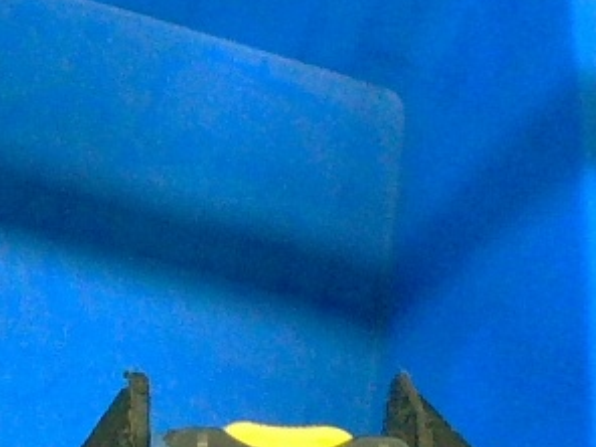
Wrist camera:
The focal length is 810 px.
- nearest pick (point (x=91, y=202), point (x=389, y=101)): point (x=91, y=202)
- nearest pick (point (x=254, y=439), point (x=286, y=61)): point (x=254, y=439)
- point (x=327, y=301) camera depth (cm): 37.5
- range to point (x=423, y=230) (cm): 36.0
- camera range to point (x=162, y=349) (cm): 33.9
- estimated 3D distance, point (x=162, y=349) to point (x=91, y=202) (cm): 8.3
